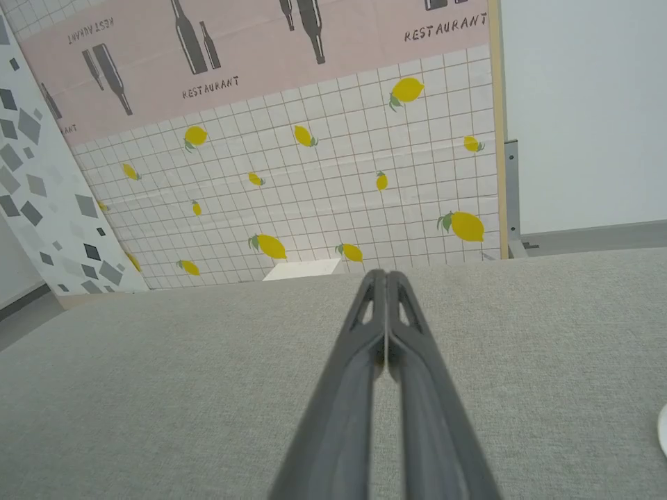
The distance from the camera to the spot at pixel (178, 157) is 1.041 m.
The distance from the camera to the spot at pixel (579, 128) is 0.829 m.
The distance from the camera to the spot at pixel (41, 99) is 1.097 m.
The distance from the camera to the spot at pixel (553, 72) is 0.794 m.
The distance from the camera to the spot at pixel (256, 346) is 0.356 m.
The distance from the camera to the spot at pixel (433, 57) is 0.718 m.
